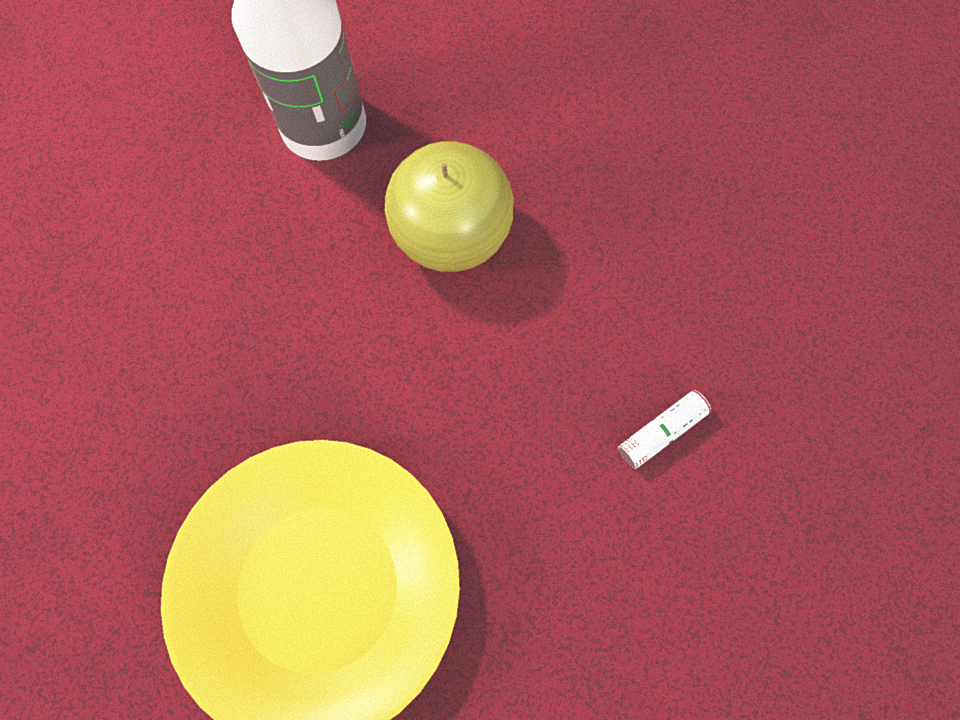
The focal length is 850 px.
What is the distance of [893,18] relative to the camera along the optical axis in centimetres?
52.1

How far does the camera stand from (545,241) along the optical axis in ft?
1.571

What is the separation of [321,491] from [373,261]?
133 mm

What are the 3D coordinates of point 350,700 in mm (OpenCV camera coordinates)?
(-60, 158, 392)

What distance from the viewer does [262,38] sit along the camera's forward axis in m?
0.407

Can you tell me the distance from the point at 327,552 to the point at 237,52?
0.315 metres

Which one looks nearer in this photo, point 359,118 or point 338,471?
point 338,471

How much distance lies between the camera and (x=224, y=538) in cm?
41.9

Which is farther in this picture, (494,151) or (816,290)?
(494,151)

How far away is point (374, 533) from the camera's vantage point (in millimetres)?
425

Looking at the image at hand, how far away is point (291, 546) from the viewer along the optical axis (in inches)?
16.69

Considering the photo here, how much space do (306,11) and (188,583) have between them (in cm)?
28.0

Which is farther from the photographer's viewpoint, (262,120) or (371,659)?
(262,120)

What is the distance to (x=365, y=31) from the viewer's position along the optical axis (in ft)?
1.737

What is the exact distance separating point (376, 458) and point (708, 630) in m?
0.182

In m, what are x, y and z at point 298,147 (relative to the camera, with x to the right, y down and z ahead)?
(-0.105, -0.123, 0.492)

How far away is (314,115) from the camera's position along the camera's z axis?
1.507 ft
